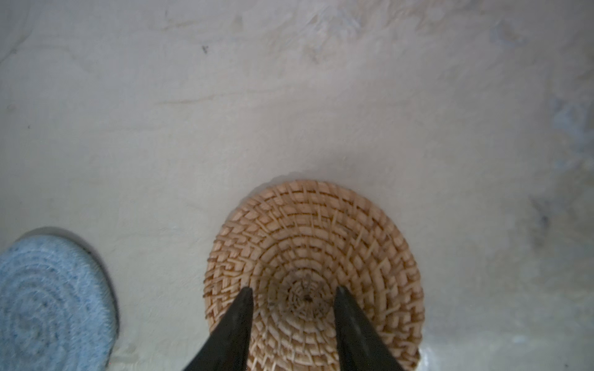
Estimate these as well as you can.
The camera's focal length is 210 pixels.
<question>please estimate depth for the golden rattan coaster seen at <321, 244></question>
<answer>3.9 inches</answer>
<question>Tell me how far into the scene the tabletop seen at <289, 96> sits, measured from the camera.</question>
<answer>4.4 inches</answer>
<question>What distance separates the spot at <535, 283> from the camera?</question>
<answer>3.5 inches</answer>
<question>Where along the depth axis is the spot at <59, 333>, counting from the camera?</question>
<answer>5.0 inches</answer>
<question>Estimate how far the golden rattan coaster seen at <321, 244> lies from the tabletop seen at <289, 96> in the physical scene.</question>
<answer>2.9 inches</answer>
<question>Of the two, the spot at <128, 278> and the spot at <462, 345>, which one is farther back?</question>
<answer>The spot at <128, 278></answer>
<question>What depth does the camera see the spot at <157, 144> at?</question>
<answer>4.9 inches</answer>
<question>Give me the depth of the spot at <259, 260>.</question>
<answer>4.1 inches</answer>
